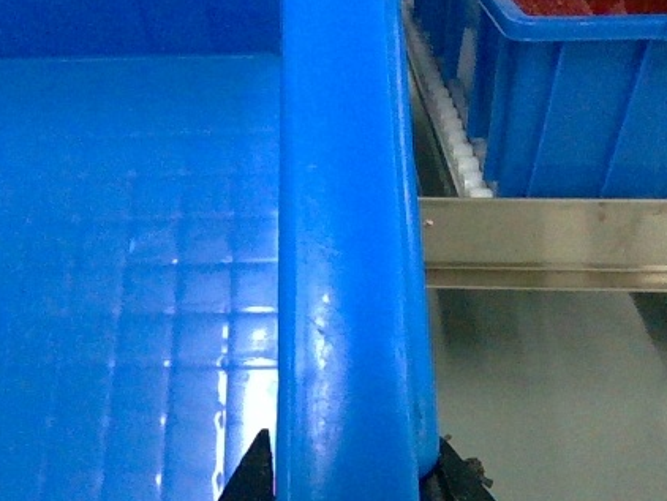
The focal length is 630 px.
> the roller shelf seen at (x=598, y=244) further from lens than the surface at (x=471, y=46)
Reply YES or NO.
NO
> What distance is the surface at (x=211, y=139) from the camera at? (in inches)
About 11.0 in from the camera.
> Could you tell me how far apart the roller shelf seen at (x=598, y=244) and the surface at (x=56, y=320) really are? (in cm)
Somewhere around 54.3 cm.
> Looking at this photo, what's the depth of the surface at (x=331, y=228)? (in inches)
Somewhere near 3.3 in.
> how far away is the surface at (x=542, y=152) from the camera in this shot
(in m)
Approximately 0.596 m.
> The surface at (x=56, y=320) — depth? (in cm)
About 23.9 cm.
